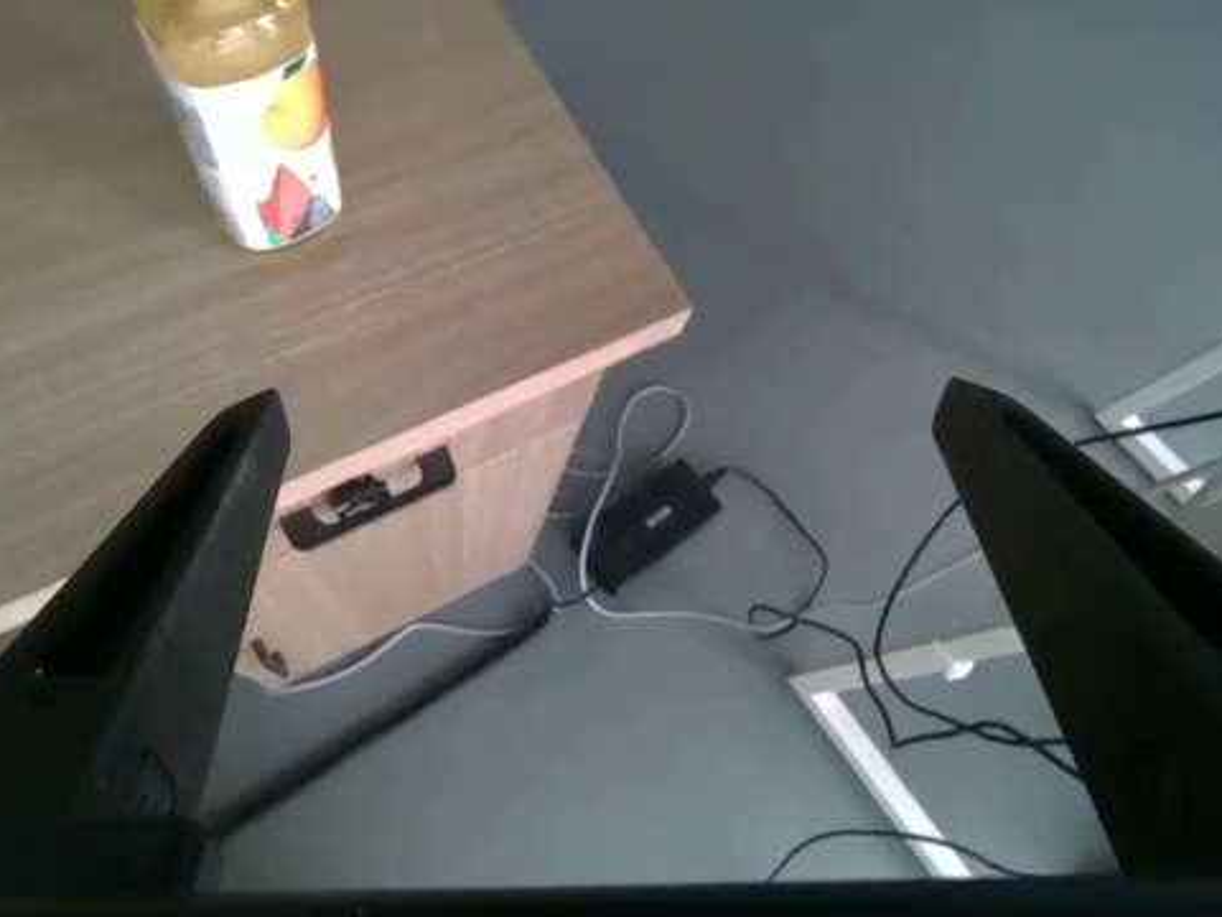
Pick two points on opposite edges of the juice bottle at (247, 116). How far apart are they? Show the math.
Actual size ≈ 6.1 cm
Edges: (182, 130), (326, 100)
Size in the image = √((326 - 182)² + (130 - 100)²) = 147 px
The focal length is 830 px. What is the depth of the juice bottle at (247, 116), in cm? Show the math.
Depth = focal length · actual size / size in the image = 830 · 6.1 / 147 = 34.4 cm
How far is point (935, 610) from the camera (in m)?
1.214
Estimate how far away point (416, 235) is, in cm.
44.9
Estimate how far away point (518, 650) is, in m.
1.109
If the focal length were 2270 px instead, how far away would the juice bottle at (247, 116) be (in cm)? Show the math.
Depth = focal length · actual size / size in the image = 2270 · 6.1 / 147 = 94.2 cm
